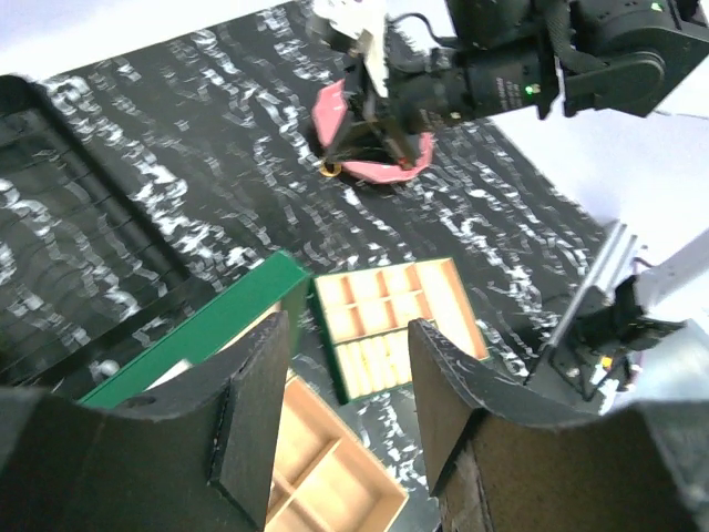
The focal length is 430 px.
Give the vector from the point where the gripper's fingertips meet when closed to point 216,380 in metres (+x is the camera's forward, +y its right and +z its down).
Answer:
(-0.064, -0.026, 0.003)

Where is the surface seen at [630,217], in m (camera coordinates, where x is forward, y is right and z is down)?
(0.851, 0.547, -0.104)

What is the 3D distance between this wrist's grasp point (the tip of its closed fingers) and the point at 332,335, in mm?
361

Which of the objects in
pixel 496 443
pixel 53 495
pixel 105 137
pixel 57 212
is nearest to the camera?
pixel 53 495

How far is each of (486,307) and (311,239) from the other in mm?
277

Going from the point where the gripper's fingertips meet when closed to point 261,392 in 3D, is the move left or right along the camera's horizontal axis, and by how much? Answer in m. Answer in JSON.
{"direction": "left", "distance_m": 0.020}

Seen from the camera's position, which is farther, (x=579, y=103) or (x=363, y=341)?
(x=363, y=341)

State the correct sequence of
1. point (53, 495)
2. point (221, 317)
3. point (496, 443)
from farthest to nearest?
point (221, 317)
point (496, 443)
point (53, 495)

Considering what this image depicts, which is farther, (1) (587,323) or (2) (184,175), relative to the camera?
(1) (587,323)

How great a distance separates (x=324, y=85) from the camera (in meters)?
0.695

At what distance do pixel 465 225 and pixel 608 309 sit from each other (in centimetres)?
24.3

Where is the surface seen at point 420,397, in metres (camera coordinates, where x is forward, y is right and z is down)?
(0.125, 0.019, 0.037)

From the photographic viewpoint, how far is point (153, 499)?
0.179 feet

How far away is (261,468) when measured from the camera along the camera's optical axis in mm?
105

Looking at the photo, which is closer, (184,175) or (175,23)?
(184,175)

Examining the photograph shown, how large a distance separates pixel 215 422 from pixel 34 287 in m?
0.464

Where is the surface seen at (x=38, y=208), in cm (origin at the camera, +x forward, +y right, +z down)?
(45.5, -33.9, -6.5)

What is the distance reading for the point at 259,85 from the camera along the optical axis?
2.110 feet

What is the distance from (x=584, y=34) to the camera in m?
0.279

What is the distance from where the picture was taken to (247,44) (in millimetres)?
668

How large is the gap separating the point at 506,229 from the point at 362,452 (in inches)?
18.06

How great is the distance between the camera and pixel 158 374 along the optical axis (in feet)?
0.777

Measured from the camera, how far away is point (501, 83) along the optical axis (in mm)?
304

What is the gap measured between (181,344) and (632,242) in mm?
892

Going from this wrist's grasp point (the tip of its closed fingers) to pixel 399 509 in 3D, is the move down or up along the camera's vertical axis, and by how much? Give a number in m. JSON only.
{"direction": "down", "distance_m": 0.211}

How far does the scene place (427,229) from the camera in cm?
65.6

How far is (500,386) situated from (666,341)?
870 mm
